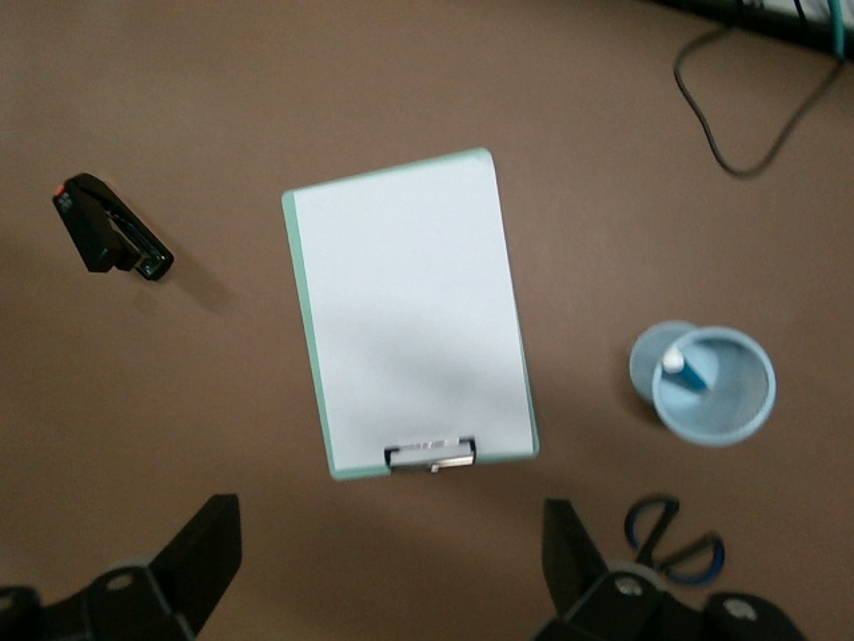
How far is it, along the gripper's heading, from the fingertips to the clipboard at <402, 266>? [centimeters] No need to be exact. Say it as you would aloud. Thirty-seven centimetres.
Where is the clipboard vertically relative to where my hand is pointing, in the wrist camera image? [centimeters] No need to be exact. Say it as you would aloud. Seven centimetres up.
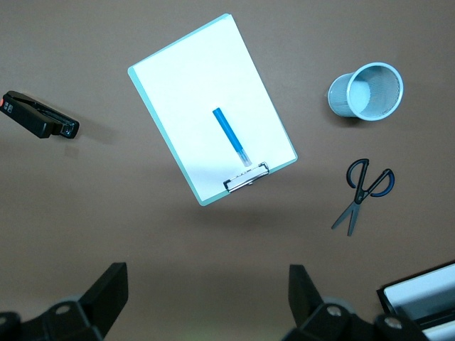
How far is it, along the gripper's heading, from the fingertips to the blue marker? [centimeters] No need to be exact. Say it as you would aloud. Thirty-eight centimetres.
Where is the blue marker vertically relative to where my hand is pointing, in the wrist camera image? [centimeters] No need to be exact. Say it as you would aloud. Twelve centimetres up.
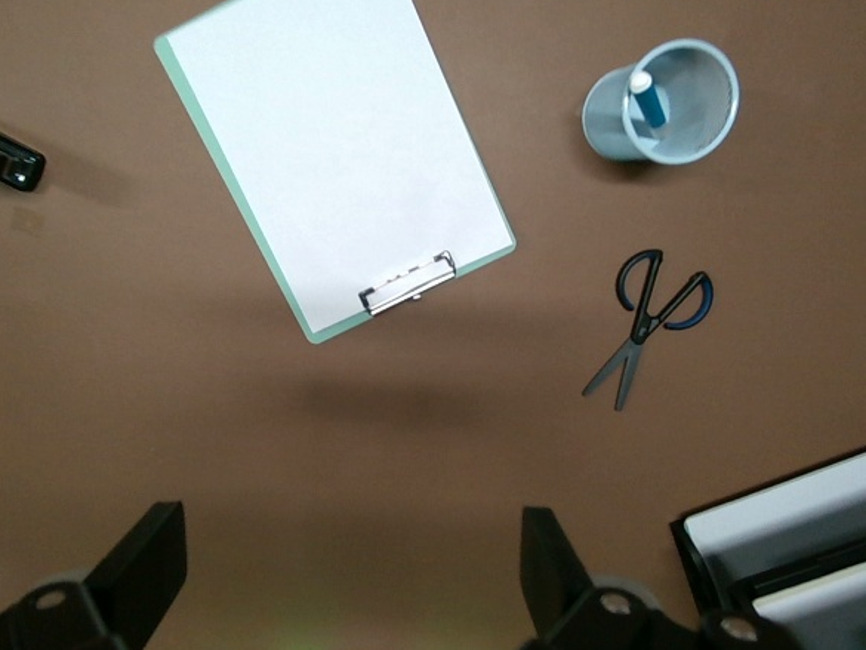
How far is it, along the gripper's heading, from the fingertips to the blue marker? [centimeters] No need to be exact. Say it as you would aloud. Twenty-seven centimetres.
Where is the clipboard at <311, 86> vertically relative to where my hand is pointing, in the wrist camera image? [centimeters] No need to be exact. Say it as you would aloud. Twenty-two centimetres up.
